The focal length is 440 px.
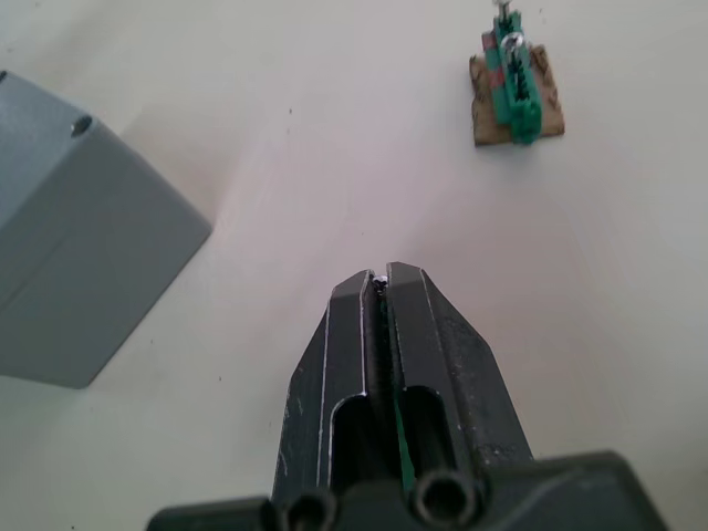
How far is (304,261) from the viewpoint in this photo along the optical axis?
0.439 ft

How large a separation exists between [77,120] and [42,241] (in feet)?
0.106

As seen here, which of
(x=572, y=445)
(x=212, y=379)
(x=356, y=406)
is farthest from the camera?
(x=212, y=379)

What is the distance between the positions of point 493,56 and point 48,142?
0.133 m

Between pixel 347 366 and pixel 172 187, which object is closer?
pixel 347 366

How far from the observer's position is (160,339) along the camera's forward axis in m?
0.135

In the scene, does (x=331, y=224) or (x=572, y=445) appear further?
(x=331, y=224)

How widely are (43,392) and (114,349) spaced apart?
25 millimetres

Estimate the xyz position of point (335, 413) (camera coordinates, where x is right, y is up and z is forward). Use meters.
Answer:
(-0.003, -0.021, 0.061)

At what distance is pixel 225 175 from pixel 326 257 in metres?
0.056

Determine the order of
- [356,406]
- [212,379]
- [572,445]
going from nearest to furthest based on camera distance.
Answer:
[356,406] → [572,445] → [212,379]

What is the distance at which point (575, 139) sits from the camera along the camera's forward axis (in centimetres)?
12.9

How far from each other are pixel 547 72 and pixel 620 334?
87mm

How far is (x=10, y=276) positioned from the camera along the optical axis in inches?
4.24

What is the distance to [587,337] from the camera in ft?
0.332

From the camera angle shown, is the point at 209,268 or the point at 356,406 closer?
the point at 356,406

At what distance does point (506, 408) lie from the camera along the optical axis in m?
0.060

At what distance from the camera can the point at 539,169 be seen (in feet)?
0.417

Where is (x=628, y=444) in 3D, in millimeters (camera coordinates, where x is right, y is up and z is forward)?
(58, -38, 90)

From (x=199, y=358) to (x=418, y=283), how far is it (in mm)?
78

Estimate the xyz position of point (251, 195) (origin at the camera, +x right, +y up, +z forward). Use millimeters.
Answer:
(-36, 24, 152)

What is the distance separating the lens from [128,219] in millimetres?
126

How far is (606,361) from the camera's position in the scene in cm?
9.8
